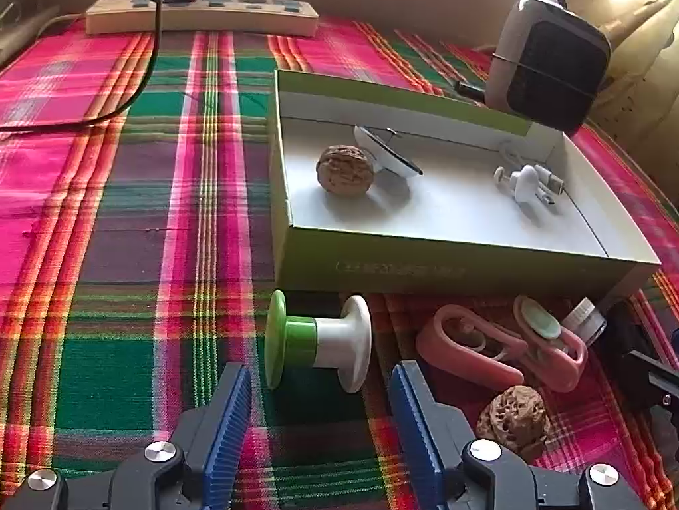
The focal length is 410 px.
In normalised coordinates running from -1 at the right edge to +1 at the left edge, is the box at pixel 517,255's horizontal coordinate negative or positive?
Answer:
Negative
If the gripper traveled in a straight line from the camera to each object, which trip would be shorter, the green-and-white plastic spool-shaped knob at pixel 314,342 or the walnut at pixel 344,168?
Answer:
The green-and-white plastic spool-shaped knob
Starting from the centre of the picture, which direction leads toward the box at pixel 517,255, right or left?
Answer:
Right
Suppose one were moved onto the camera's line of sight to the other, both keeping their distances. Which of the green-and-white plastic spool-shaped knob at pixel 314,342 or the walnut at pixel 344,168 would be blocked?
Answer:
The walnut
